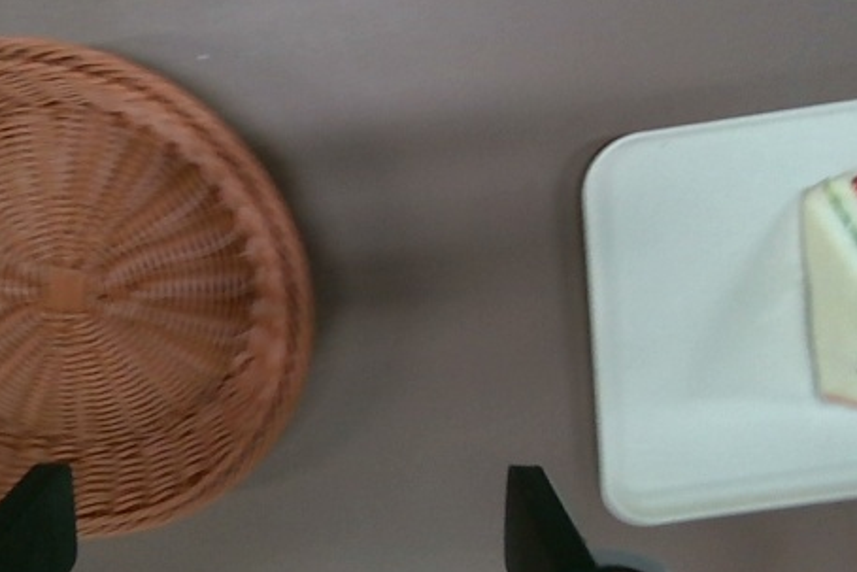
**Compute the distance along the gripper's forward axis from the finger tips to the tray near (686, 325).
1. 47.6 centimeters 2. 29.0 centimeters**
2.

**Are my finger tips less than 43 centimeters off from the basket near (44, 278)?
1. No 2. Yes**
2.

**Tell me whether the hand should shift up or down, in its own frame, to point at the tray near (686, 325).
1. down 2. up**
1.

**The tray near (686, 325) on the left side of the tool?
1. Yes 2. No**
2.

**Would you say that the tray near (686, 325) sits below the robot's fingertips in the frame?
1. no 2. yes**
1.

